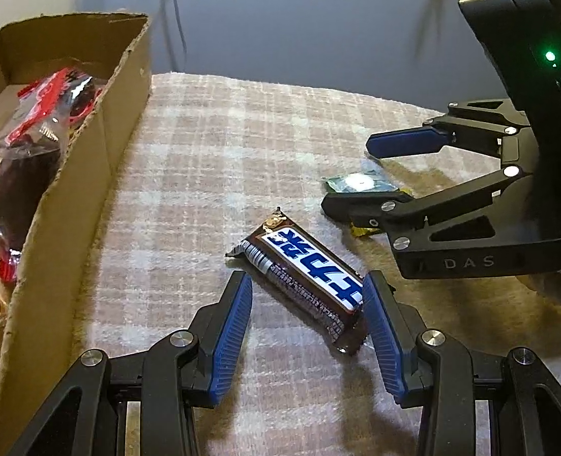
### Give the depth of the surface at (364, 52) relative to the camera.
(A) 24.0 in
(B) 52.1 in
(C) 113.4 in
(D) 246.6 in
(A) 24.0 in

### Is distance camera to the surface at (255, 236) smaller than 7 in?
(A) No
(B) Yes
(B) Yes

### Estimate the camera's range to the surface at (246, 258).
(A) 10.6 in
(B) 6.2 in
(B) 6.2 in

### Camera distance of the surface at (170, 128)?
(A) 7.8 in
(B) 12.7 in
(A) 7.8 in

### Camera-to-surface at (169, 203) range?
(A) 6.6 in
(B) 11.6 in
(A) 6.6 in

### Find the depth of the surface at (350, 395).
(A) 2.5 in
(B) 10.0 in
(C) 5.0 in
(C) 5.0 in

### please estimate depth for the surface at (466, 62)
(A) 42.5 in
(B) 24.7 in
(B) 24.7 in

